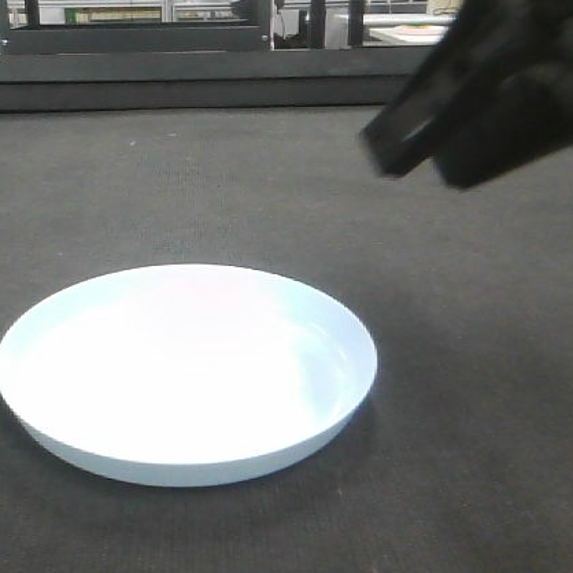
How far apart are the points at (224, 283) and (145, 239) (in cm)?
13.3
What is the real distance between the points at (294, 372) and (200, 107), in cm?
72.7
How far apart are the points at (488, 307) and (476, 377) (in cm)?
9.0
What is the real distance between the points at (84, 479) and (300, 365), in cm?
12.8
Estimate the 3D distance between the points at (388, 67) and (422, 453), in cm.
81.9
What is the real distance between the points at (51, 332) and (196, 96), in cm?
70.8
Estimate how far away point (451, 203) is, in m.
0.594
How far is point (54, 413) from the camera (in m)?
0.313
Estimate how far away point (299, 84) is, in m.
0.988
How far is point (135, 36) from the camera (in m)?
1.761
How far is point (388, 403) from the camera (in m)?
0.322
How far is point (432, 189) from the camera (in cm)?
62.8
